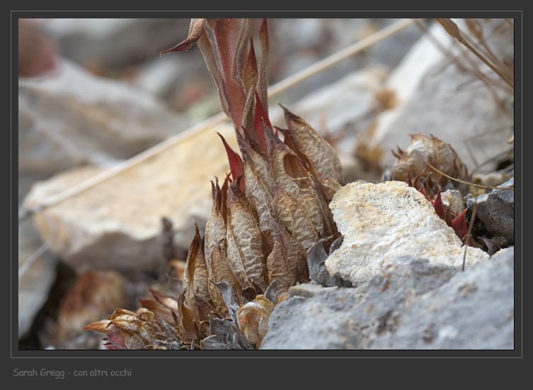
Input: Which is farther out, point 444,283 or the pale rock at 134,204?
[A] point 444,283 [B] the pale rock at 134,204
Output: [B]
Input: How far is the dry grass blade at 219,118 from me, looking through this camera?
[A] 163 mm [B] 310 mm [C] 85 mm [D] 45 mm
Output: [A]
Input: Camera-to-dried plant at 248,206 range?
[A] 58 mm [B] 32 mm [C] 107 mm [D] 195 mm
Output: [C]
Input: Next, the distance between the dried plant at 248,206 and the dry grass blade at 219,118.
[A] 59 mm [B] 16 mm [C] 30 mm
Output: [A]
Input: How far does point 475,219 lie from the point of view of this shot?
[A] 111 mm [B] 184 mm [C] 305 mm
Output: [A]
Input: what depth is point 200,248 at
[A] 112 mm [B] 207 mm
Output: [A]
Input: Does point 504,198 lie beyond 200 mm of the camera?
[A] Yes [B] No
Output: [B]
